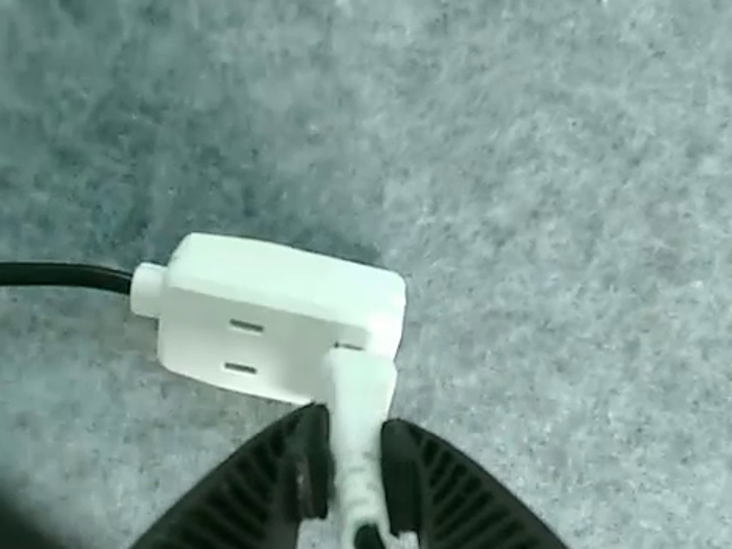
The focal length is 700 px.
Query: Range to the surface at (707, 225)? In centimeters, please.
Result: About 19.1 centimeters.
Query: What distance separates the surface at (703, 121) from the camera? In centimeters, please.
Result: About 18.7 centimeters.
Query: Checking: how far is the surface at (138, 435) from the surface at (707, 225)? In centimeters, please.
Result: About 17.3 centimeters.
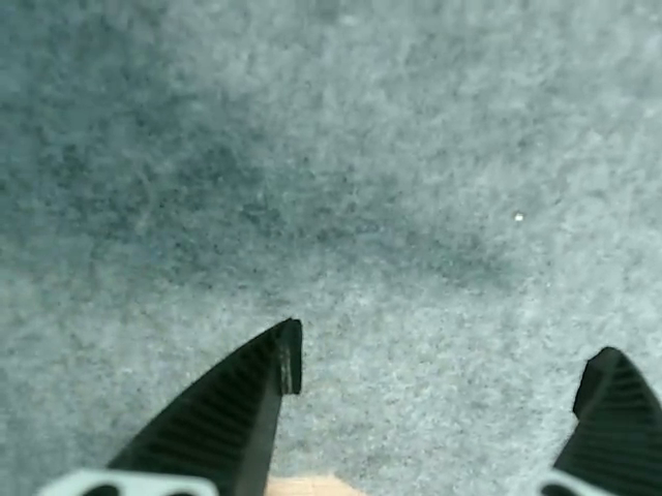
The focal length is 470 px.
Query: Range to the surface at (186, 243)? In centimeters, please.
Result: About 12.8 centimeters.
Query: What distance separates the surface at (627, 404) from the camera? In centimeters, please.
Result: About 9.1 centimeters.
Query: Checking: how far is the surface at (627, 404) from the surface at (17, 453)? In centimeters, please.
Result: About 17.1 centimeters.
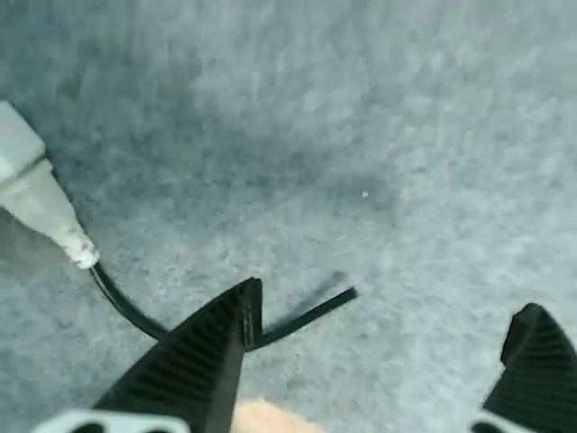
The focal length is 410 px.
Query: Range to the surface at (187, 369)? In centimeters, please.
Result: About 8.8 centimeters.
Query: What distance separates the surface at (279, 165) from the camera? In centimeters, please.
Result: About 15.2 centimeters.
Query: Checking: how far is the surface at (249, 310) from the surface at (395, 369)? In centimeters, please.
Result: About 9.9 centimeters.
